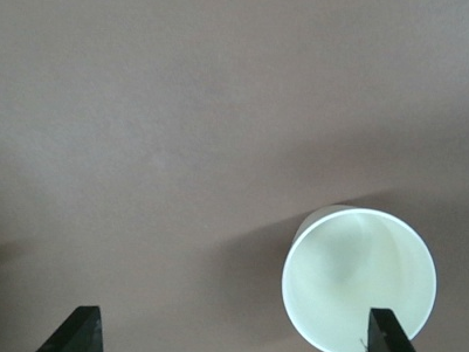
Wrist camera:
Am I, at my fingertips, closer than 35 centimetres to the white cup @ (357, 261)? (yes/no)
Yes.
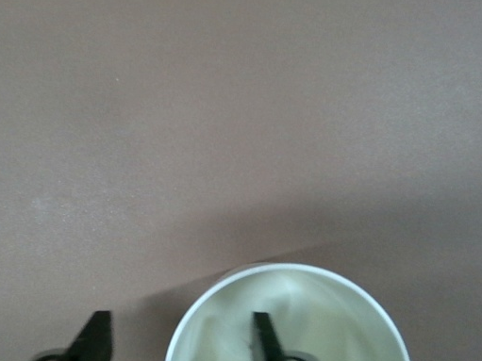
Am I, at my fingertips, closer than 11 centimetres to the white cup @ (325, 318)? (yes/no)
Yes.
